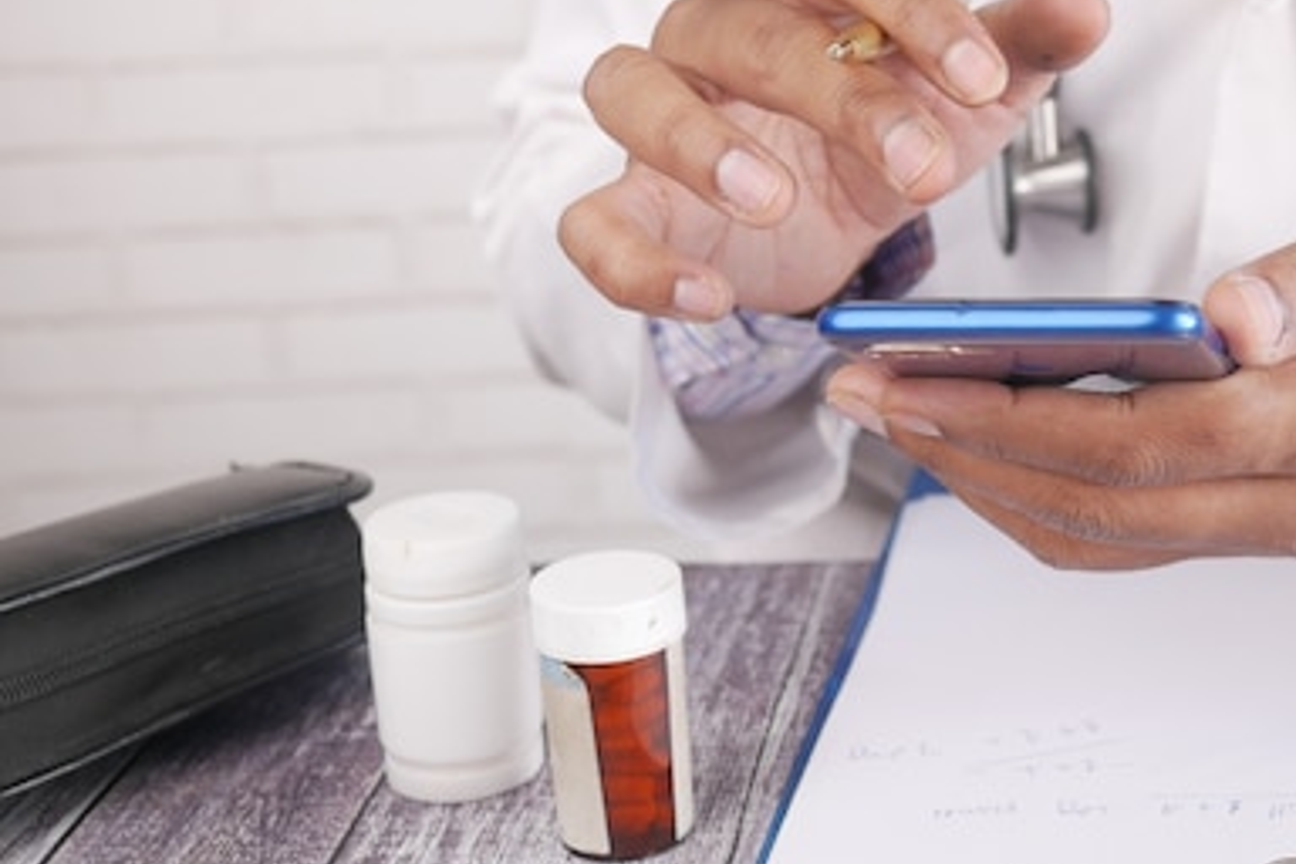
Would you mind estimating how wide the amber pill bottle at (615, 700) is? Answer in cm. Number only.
3.3
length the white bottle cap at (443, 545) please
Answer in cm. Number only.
3.8
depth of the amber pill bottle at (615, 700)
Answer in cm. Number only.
74.9
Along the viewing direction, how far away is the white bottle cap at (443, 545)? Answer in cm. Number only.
77.9
